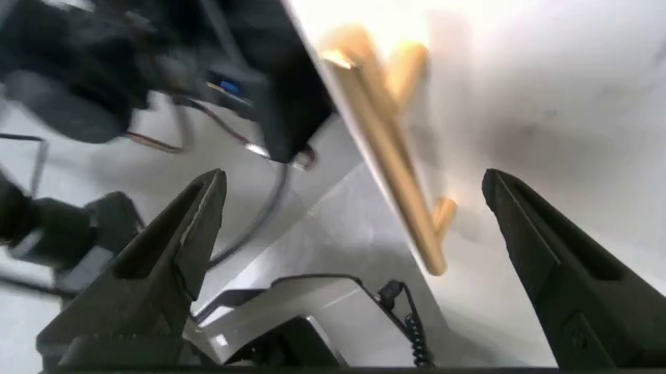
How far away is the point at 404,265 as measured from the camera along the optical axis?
783 millimetres

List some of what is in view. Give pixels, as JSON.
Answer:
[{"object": "brass handle", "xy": [390, 156]}]
